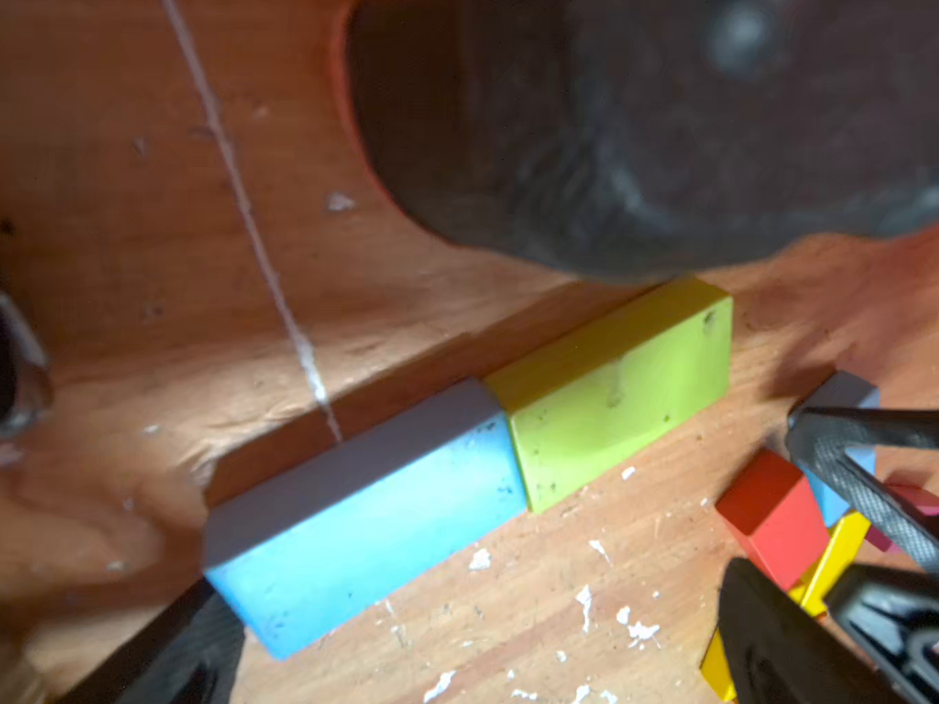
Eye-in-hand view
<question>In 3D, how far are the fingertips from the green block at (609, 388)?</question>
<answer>0.047 meters</answer>
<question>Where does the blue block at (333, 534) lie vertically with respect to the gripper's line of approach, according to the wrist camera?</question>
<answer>up 0.017 meters</answer>
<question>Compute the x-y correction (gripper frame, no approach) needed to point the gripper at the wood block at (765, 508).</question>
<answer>right 0.099 meters, down 0.039 meters</answer>
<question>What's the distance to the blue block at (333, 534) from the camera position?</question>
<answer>0.085 meters</answer>
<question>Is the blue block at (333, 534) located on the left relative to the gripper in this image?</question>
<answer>yes</answer>
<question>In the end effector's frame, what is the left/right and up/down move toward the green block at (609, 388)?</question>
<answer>right 0.028 meters, up 0.029 meters</answer>
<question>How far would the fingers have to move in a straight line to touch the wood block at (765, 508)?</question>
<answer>0.120 meters</answer>
